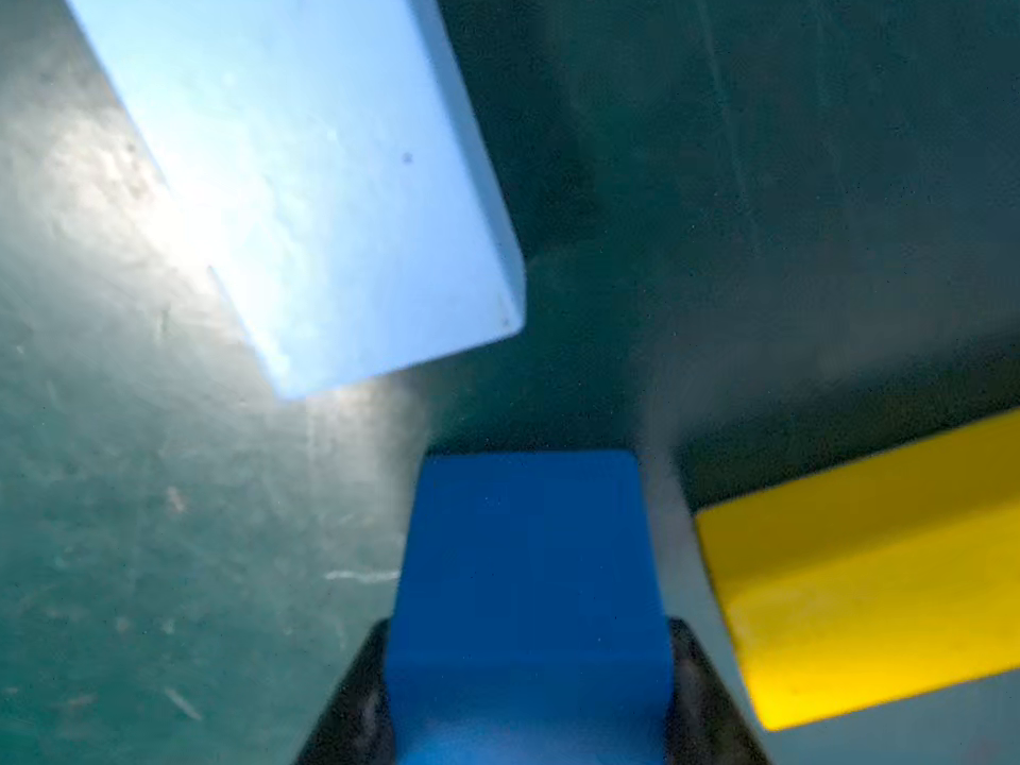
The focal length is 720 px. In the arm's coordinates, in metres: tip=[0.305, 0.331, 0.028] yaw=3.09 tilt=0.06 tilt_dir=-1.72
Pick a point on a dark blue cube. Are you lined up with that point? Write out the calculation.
Dark blue cube: at (528, 568)
Where the gripper would land: (541, 700)
Offset right in the picture ≈ -0.002 m
Offset up in the picture ≈ 0.023 m
Picture right, in the arm's axes = (cos(yaw), sin(yaw)) = (cos(3.09), sin(3.09)) = (-0.999, 0.052)
Picture up, in the arm's axes = (-sin(yaw), cos(yaw)) = (-0.052, -0.999)
Move = offset right × picture right + offset up × picture up = -0.002 × (-0.999, 0.052) + 0.023 × (-0.052, -0.999) = (0.001, -0.023) m
New position = tip + move = (0.305, 0.331) + (0.001, -0.023) = (0.306, 0.308) m
Distance to move = √(0.001² + (-0.023)²) = 0.023 m
Lined up (within 0.02 m)? 0.023 ≥ 0.02, so no
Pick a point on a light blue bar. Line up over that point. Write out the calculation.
Light blue bar: at (241, 30)
Where the gripper would land: (541, 700)
Offset right in the picture ≈ -0.029 m
Offset up in the picture ≈ 0.079 m
Picture right, in the arm's axes = (cos(yaw), sin(yaw)) = (cos(3.09), sin(3.09)) = (-0.999, 0.052)
Picture up, in the arm's axes = (-sin(yaw), cos(yaw)) = (-0.052, -0.999)
Move = offset right × picture right + offset up × picture up = -0.029 × (-0.999, 0.052) + 0.079 × (-0.052, -0.999) = (0.025, -0.080) m
New position = tip + move = (0.305, 0.331) + (0.025, -0.080) = (0.330, 0.251) m
Distance to move = √(0.025² + (-0.080)²) = 0.084 m
Lined up already (within 0.02 m)? 0.084 ≥ 0.02, so no
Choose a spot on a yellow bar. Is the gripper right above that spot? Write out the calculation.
Yellow bar: at (961, 547)
Where the gripper would land: (541, 700)
Offset right in the picture ≈ 0.050 m
Offset up in the picture ≈ 0.024 m
Picture right, in the arm's axes = (cos(yaw), sin(yaw)) = (cos(3.09), sin(3.09)) = (-0.999, 0.052)
Picture up, in the arm's axes = (-sin(yaw), cos(yaw)) = (-0.052, -0.999)
Move = offset right × picture right + offset up × picture up = 0.050 × (-0.999, 0.052) + 0.024 × (-0.052, -0.999) = (-0.051, -0.021) m
New position = tip + move = (0.305, 0.331) + (-0.051, -0.021) = (0.254, 0.310) m
Distance to move = √((-0.051)² + (-0.021)²) = 0.055 m
Lined up (within 0.02 m)? 0.055 ≥ 0.02, so no
